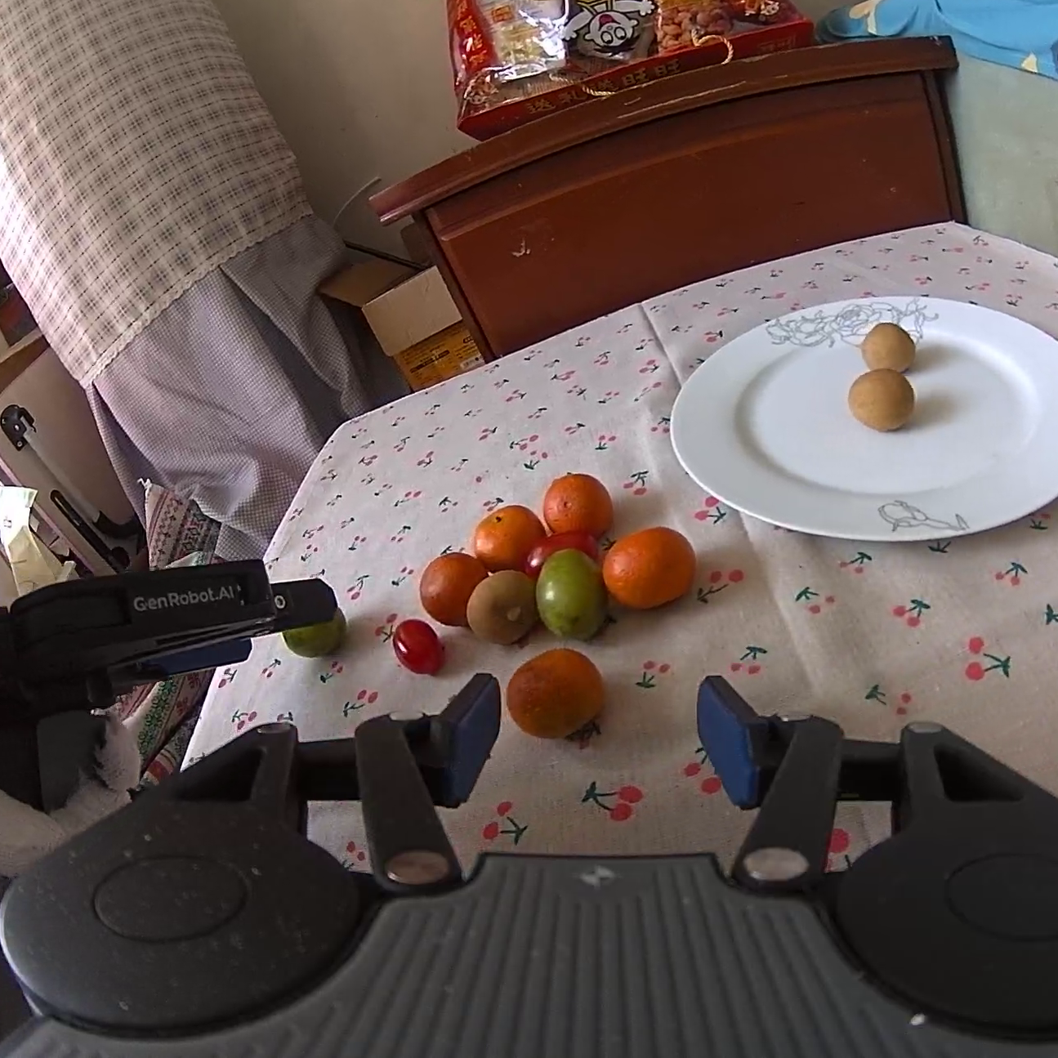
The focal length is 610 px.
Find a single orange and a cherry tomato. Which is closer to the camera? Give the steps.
Single orange: pixel (555, 692), depth: about 17.7 cm
Cherry tomato: pixel (415, 649), depth: about 23.1 cm
Depths: 17.7 < 23.1
Answer: single orange
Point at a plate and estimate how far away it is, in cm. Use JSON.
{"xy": [809, 452], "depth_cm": 24.5}
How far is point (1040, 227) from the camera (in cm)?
30.4
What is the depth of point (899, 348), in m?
0.25
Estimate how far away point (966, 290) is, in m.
0.31
